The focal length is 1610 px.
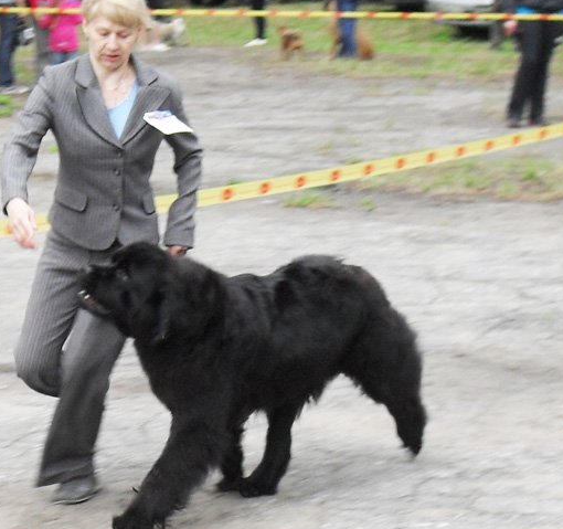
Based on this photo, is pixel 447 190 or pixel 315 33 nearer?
pixel 447 190

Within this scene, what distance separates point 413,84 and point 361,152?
15.2 ft

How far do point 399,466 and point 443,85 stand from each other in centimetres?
1225

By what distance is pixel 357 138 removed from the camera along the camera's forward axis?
14.5 metres

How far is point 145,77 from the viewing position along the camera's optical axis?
18.2 ft

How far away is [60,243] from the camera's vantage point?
5586 millimetres

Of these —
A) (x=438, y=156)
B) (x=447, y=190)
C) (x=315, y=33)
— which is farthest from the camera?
(x=315, y=33)

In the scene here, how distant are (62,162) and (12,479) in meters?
1.25

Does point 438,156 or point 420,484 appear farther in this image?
point 438,156

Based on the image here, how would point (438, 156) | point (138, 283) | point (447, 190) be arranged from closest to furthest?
point (138, 283)
point (438, 156)
point (447, 190)

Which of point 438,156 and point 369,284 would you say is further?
point 438,156

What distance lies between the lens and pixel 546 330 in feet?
26.5

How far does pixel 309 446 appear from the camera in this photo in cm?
644

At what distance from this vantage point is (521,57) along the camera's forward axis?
14.6 metres

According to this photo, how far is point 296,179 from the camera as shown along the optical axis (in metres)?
8.95

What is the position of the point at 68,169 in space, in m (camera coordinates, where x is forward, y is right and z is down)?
(5.54, -0.73, -0.33)

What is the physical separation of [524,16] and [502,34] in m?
6.72

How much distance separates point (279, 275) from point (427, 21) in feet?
59.9

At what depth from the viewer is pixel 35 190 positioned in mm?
12150

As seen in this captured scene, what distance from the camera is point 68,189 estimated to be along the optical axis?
5.57m

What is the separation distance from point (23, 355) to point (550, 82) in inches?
518

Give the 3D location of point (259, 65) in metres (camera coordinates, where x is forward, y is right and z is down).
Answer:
(20.14, -0.27, -2.48)

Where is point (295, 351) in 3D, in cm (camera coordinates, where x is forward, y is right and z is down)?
(556, 5, 30)
